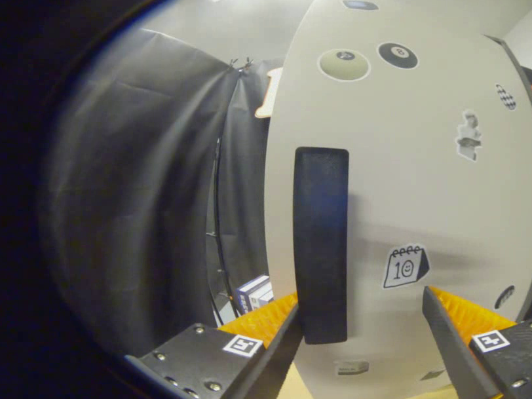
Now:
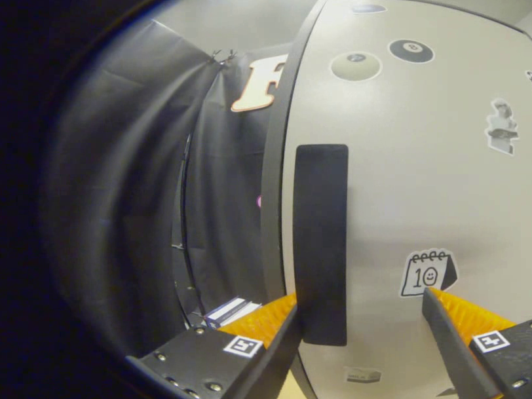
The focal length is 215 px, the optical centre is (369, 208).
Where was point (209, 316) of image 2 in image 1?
[238, 291]
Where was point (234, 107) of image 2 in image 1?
[257, 114]
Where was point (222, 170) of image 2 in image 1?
[250, 168]
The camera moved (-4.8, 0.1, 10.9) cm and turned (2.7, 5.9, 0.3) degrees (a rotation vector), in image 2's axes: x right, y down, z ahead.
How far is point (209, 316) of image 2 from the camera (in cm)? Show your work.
Same point in image 1: (238, 291)
Lens distortion: too large to triangulate
Depth ≈ 32.6 cm
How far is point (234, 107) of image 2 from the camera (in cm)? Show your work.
Same point in image 1: (257, 114)
Lens distortion: too large to triangulate
Depth ≈ 58.3 cm
